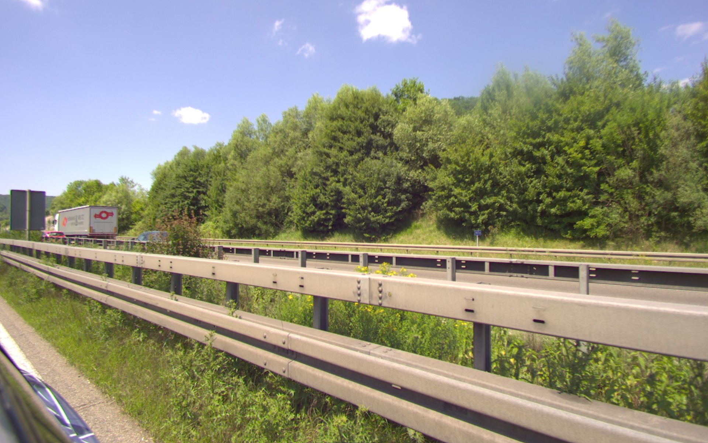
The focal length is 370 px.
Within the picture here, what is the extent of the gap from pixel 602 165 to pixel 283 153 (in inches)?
1127

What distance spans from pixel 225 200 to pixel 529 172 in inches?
1204

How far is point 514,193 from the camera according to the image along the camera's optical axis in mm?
23095

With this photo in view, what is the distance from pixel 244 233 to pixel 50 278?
3429 cm

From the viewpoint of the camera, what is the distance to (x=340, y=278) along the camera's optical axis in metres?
11.6

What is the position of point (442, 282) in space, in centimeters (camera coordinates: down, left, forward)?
(172, -255, 1073)

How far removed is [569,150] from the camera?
19.8 meters

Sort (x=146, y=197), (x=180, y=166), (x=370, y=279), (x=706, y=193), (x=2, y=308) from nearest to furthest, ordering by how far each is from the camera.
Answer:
(x=2, y=308), (x=370, y=279), (x=706, y=193), (x=180, y=166), (x=146, y=197)

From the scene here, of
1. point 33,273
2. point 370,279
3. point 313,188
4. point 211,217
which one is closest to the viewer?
point 33,273

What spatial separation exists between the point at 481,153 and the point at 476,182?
1996 mm

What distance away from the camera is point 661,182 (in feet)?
59.4

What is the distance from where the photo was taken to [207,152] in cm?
6015

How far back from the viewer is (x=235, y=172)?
141 ft

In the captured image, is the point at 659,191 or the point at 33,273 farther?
the point at 659,191

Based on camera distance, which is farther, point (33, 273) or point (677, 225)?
point (677, 225)

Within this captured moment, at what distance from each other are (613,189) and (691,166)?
378 centimetres

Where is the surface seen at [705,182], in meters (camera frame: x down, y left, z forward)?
(-1.69, -15.81, 16.79)

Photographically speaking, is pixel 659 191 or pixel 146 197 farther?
pixel 146 197

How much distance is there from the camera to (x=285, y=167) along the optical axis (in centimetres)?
3828

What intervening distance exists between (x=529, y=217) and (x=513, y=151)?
408cm

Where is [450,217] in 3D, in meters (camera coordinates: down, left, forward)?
(-0.23, -6.48, 24.84)

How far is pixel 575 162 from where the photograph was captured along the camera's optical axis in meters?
19.8

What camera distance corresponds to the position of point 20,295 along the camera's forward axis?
24.4 ft
